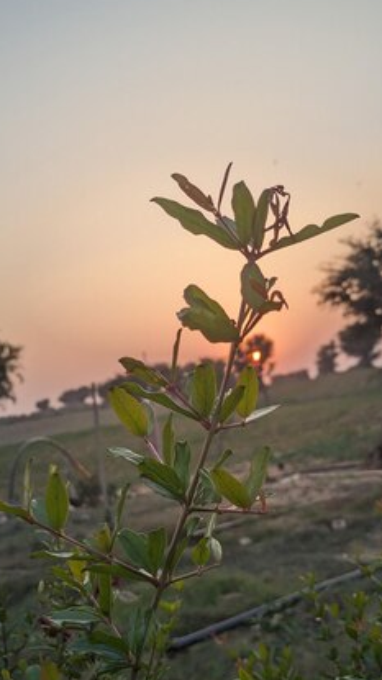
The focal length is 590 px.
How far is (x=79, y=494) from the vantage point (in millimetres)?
13073

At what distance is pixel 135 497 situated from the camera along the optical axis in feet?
45.1

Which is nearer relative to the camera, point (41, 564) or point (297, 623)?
point (297, 623)

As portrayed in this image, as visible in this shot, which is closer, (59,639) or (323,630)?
(59,639)

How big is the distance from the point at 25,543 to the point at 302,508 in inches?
168

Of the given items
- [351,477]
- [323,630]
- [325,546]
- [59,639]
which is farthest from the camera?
[351,477]

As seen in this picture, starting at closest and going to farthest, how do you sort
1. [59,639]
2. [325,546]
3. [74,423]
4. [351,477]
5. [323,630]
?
[59,639] → [323,630] → [325,546] → [351,477] → [74,423]

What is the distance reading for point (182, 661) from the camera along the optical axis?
3.85 metres

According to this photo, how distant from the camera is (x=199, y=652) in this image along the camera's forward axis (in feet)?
13.0

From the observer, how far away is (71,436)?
138ft

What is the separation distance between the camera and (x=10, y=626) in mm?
2111

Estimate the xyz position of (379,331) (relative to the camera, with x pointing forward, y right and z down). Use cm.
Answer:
(3197, 1035, -43)

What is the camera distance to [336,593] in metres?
4.54

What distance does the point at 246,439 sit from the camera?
2677cm

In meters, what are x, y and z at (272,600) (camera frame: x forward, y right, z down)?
(4.65, 0.67, 2.12)

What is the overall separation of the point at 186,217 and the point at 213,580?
521 centimetres

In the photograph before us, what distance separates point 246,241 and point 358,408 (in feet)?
110

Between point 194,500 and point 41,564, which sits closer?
point 194,500

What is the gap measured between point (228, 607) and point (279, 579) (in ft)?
2.97

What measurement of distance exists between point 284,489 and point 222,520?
8.37ft

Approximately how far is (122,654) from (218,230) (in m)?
0.63

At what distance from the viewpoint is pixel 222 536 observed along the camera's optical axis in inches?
319

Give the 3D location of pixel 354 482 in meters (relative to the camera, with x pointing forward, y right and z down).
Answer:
(11.25, 3.20, 2.79)
